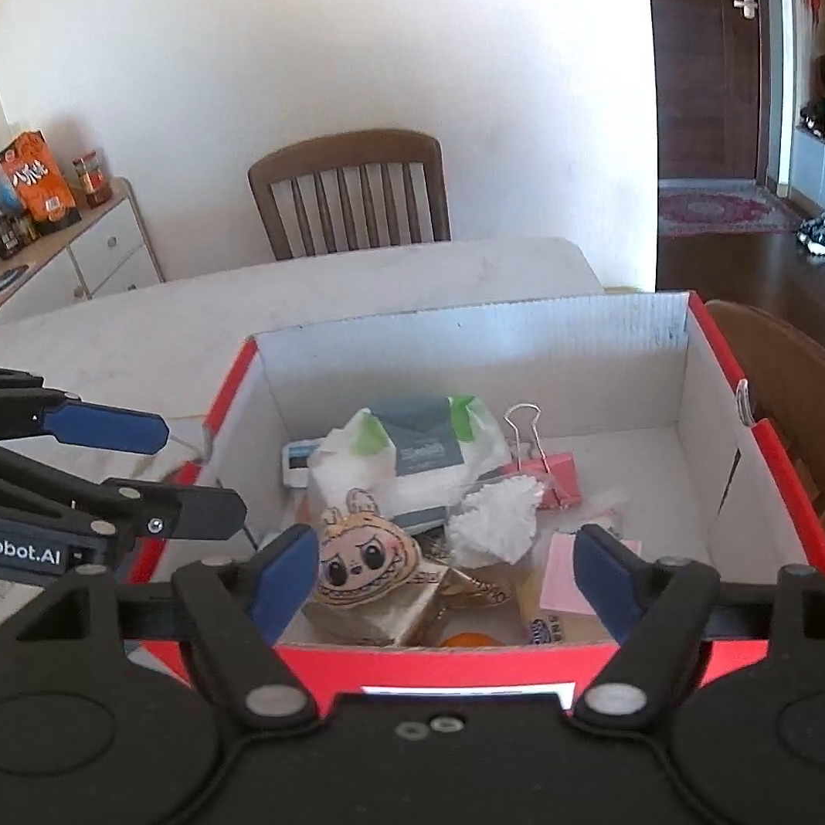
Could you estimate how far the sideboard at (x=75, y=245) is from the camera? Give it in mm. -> 1042
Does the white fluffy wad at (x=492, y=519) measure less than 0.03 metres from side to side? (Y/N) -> N.
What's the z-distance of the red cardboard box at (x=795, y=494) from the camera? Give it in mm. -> 196
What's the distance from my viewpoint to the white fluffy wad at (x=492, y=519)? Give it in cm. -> 28.1
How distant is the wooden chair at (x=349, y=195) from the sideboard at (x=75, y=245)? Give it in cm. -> 64.5
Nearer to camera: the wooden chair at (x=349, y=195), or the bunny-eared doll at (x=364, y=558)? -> bunny-eared doll
